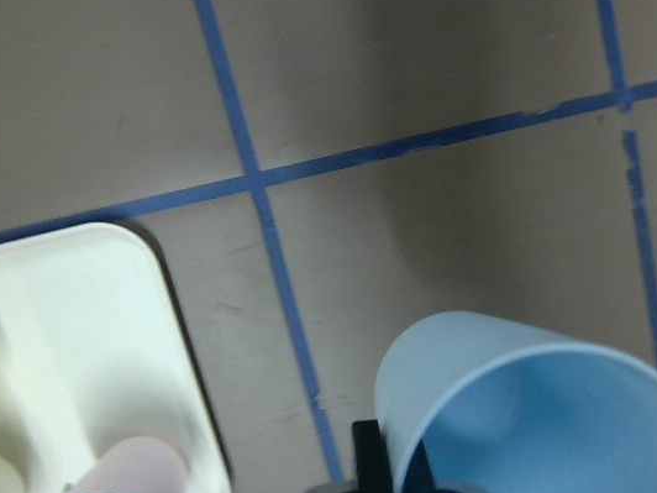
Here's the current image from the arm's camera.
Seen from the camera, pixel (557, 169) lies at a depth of 36.7 centimetres.
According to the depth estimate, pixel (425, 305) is 38.0 centimetres from the camera.
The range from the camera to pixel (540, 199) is 37.0 centimetres.
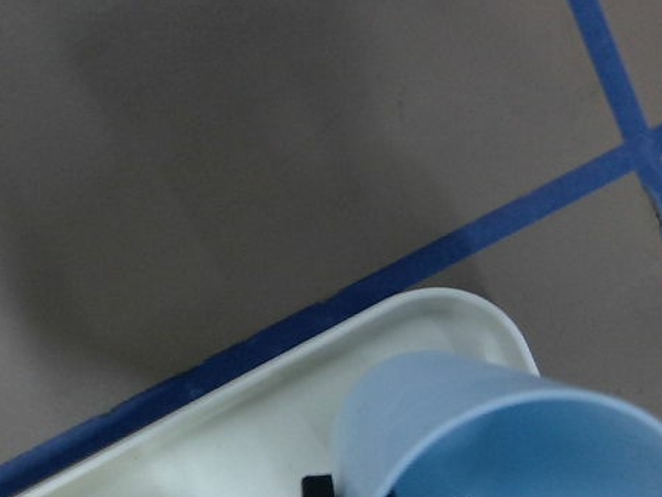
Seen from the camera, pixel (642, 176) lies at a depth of 23.3 centimetres.
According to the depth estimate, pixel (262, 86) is 20.3 centimetres from the camera.
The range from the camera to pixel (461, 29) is 21.5 centimetres.
